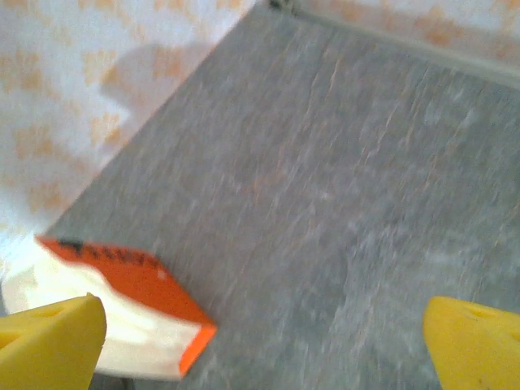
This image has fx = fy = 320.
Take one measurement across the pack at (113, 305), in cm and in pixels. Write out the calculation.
True size ≈ 16.7 cm
Edge pixels: (34, 250), (194, 362)
Apparent size = √((194 - 34)² + (362 - 250)²) = 195 px
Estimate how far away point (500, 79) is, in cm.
26.6
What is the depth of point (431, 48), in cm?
34.8
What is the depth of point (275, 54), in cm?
42.5
